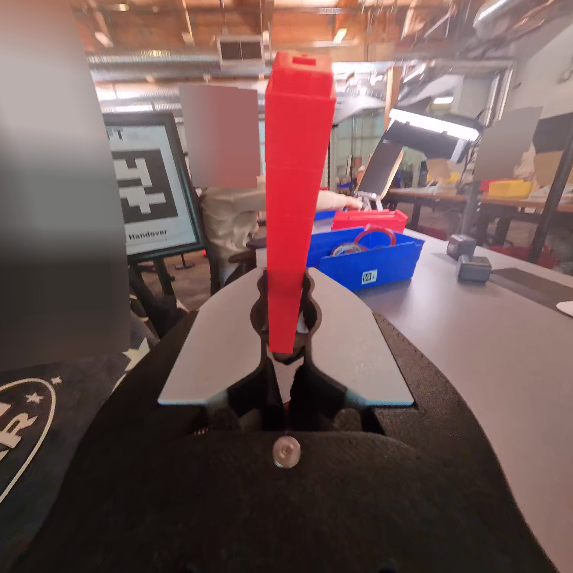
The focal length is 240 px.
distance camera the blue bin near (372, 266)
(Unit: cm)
Close to 56.2 cm.

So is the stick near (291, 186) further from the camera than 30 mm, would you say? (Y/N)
Y

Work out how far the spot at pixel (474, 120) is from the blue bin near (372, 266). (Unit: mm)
615 mm or so.

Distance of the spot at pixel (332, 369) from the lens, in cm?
Roughly 7.2 cm.

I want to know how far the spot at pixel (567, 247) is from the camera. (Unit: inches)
Somewhere near 70.8 in.

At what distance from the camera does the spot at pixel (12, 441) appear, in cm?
Approximately 17.6 cm.

